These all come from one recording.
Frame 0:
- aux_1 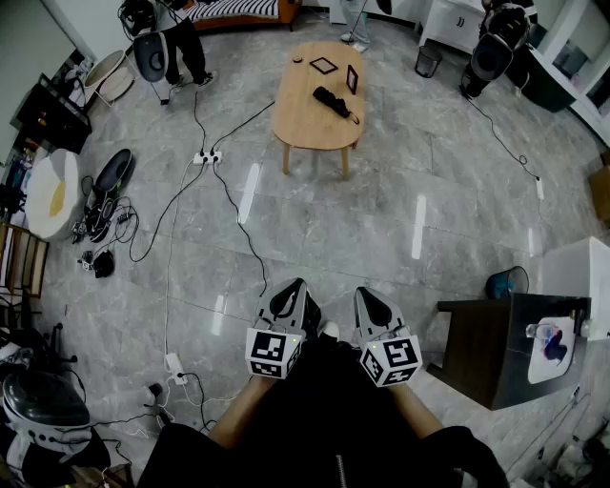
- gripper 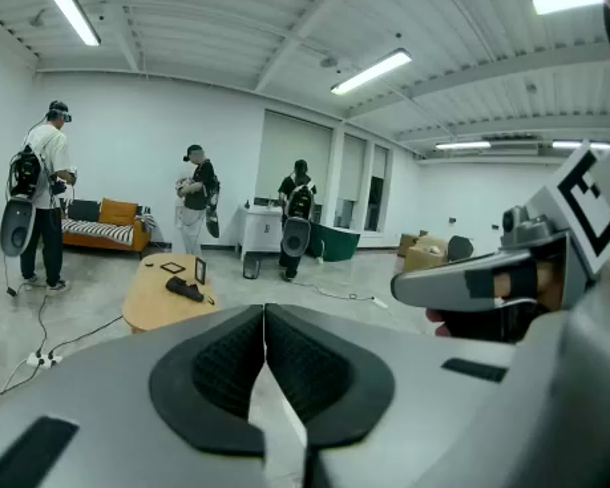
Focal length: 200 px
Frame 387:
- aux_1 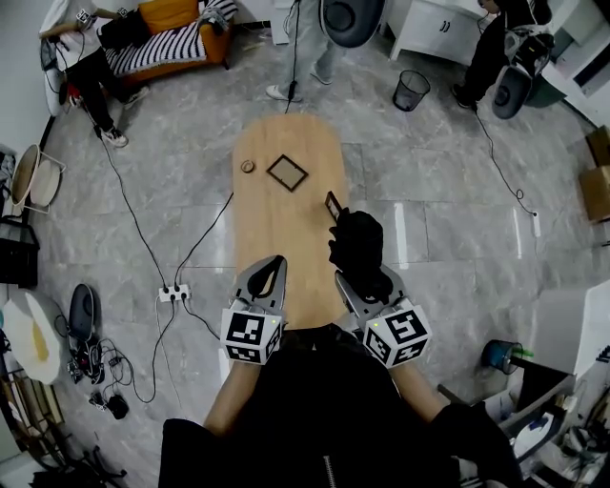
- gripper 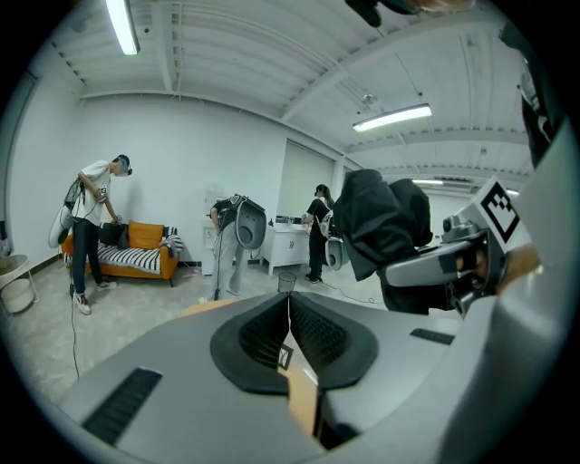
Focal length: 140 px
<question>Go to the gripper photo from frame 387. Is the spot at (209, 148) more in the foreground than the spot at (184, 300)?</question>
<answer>No</answer>
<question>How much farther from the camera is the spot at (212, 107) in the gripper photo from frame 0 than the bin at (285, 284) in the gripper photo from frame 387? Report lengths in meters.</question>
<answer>0.83</answer>
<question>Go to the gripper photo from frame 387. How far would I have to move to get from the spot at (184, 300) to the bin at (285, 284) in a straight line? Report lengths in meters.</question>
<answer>1.19</answer>
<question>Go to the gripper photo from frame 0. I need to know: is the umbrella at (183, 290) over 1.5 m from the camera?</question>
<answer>No</answer>
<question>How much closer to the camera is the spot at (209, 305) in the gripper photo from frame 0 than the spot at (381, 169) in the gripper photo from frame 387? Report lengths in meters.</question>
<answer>2.84</answer>
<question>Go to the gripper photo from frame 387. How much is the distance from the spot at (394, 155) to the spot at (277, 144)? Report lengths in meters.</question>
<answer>2.97</answer>
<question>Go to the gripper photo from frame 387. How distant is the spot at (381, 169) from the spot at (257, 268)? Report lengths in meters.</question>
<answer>4.79</answer>
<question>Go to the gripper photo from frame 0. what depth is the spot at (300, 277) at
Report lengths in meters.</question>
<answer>2.73</answer>
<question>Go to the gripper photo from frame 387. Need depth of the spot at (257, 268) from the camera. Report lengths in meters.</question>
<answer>2.31</answer>
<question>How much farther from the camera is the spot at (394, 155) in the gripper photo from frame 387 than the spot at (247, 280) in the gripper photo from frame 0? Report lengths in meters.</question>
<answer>0.42</answer>
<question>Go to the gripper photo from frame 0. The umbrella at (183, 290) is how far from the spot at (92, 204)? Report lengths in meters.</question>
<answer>2.52</answer>
